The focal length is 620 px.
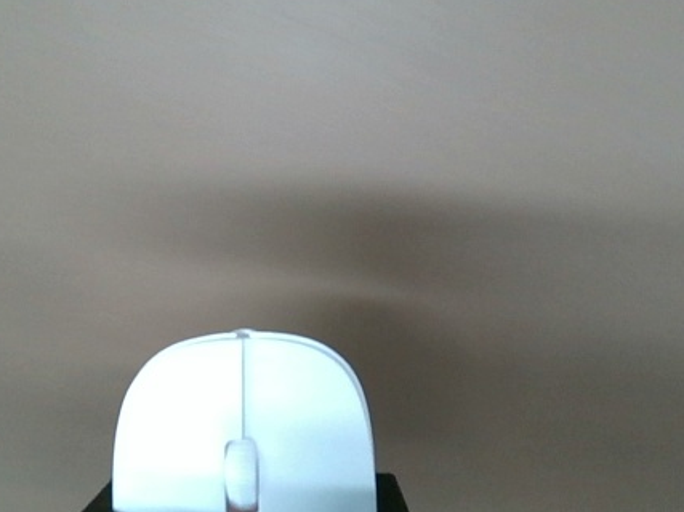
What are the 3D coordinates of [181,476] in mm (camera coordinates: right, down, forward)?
(-35, 48, 133)

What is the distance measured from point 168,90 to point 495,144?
13.1 centimetres

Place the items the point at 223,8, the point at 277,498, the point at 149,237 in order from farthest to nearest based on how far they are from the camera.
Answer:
the point at 149,237, the point at 223,8, the point at 277,498

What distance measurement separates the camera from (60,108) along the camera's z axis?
0.799 ft

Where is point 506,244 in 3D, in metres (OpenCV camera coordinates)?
(0.067, -0.005, 0.259)

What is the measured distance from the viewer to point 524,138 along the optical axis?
24.9 centimetres

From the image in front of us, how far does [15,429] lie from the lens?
0.911ft

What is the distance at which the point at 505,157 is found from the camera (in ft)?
0.822

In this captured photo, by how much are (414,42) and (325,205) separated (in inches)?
2.80

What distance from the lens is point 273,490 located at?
0.135m

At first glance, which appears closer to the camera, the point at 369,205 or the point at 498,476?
the point at 369,205

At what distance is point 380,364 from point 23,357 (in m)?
0.161

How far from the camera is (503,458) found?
0.923 feet

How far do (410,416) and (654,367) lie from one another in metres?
0.105

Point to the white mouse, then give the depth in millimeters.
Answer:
(242,423), 135 millimeters

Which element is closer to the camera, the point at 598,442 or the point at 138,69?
the point at 138,69

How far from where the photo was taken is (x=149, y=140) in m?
0.247

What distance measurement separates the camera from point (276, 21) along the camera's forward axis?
23.7 centimetres
